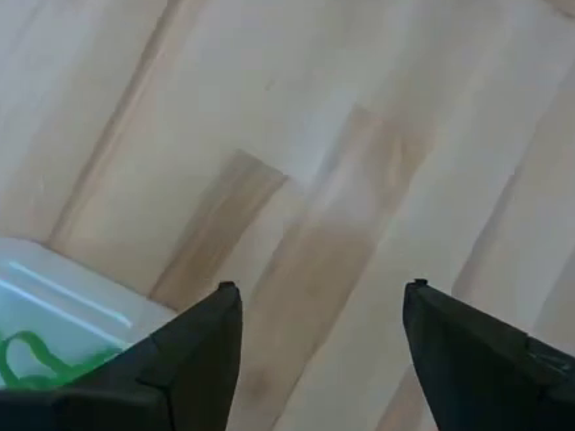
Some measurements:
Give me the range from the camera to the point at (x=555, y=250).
~21.5 centimeters
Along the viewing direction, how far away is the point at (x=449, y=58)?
~21.4 centimeters
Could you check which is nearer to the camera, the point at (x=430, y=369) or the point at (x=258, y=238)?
The point at (x=430, y=369)
